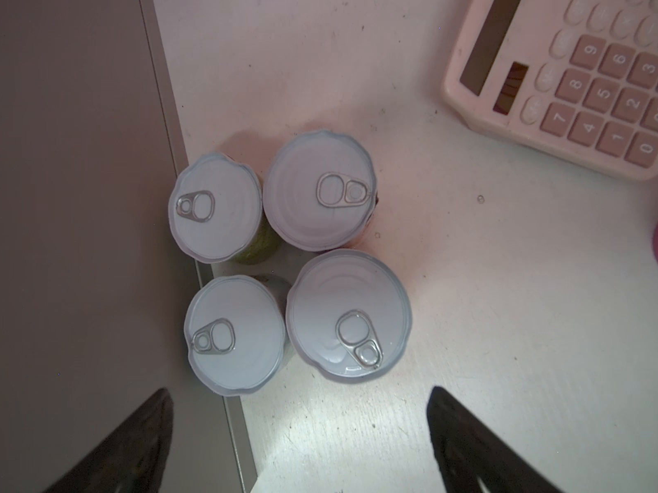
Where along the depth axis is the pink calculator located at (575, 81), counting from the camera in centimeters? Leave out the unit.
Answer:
19.8
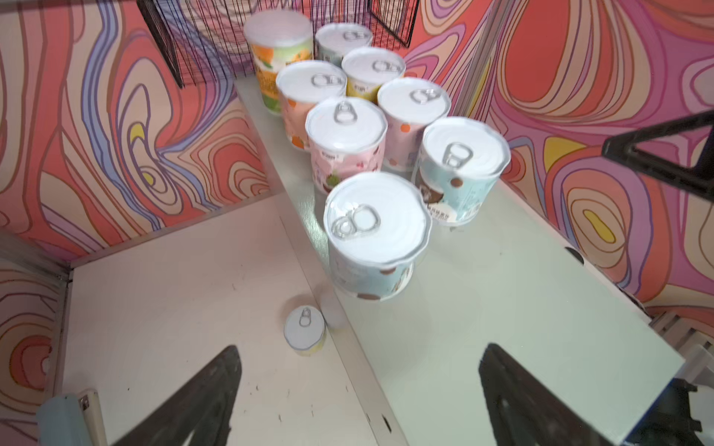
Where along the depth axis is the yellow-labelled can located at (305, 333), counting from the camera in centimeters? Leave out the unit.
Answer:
45.6
